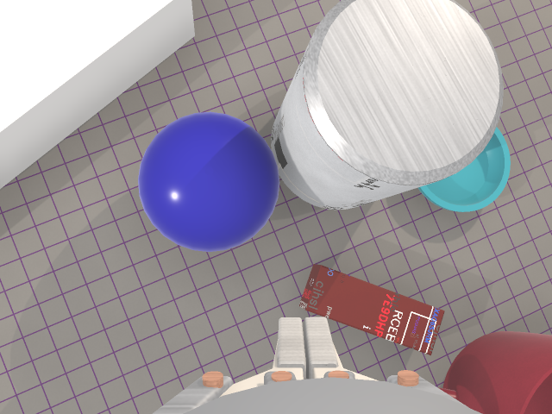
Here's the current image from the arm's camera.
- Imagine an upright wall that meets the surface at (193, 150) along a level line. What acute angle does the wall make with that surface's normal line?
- 22°
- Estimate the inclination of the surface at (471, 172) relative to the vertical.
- 90°
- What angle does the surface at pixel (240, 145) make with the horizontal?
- 35°
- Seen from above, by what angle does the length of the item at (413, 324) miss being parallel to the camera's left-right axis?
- 20°
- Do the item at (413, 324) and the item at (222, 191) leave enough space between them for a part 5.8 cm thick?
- No
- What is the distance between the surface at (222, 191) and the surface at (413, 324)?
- 12.6 cm
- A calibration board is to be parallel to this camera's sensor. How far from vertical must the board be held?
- 81°
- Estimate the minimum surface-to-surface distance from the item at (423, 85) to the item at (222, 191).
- 0.4 cm
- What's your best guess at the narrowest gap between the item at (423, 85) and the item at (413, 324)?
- 3.1 cm
